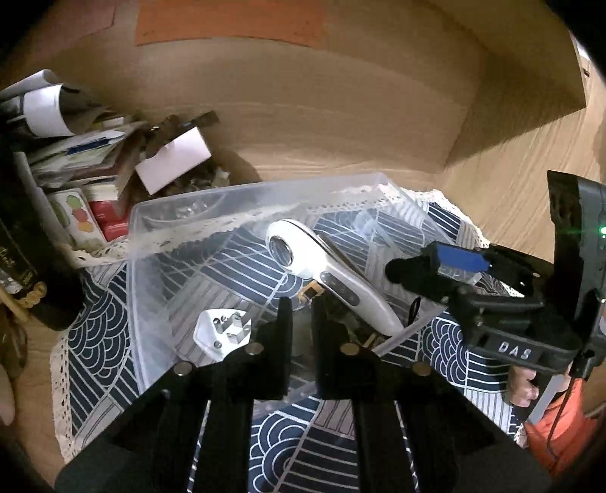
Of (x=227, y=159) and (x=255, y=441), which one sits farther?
(x=227, y=159)

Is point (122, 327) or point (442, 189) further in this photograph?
point (442, 189)

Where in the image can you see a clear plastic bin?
[159,243]

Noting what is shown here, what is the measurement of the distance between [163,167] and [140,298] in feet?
0.419

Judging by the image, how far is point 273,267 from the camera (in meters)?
0.224

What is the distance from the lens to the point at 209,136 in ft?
0.791

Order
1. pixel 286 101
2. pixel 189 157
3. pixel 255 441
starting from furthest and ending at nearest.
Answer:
pixel 286 101
pixel 189 157
pixel 255 441

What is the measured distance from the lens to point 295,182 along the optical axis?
0.673ft

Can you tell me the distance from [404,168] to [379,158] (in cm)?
6.8

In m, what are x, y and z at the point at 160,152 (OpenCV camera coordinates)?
(-0.128, -0.084, 0.170)

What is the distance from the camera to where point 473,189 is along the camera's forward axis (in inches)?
13.28

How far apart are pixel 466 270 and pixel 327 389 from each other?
0.159m

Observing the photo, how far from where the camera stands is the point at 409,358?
0.179 metres

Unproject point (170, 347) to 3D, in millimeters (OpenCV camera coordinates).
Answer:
(-101, 78, 146)

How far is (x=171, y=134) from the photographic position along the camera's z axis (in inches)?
6.59

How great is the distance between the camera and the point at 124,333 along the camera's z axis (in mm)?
138

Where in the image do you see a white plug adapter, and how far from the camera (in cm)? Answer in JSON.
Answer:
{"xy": [221, 330], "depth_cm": 14.0}

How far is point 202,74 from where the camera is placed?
0.183m

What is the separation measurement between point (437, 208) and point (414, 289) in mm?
254
